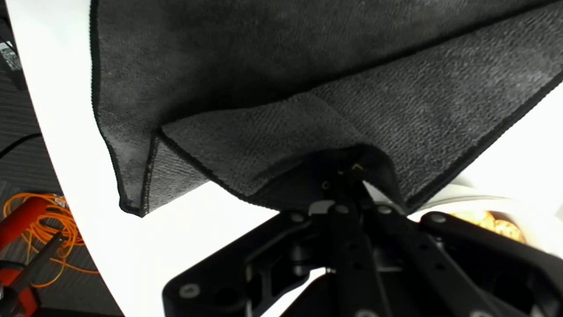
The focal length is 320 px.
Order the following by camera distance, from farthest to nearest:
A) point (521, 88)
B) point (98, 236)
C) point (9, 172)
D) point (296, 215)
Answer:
point (9, 172) → point (98, 236) → point (521, 88) → point (296, 215)

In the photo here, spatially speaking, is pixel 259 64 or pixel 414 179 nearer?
pixel 414 179

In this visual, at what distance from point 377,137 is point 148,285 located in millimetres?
286

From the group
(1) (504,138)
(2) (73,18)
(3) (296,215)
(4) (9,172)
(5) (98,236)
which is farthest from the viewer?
(4) (9,172)

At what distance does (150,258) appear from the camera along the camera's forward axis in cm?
31.7

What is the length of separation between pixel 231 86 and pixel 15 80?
113.6 cm

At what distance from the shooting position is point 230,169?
183mm

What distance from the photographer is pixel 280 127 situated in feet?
0.617

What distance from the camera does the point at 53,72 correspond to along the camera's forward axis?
8.75 inches

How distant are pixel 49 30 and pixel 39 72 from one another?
3.2 cm

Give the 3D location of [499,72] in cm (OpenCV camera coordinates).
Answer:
(12.1, -4.9, 18.1)

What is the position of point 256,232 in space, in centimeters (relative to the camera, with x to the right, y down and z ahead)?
(-1.0, 2.5, 11.1)

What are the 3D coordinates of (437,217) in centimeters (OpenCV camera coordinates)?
(5.7, 2.2, 11.9)

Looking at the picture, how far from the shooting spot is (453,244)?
0.364 ft

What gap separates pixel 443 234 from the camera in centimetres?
11.3

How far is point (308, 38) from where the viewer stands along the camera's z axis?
0.196m

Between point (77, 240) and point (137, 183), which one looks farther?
point (77, 240)

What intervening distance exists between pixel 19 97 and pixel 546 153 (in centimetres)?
136.0

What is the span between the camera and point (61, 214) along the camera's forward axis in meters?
1.250

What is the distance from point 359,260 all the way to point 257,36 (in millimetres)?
152

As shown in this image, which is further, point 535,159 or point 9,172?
point 9,172

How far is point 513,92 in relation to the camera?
18.1 cm
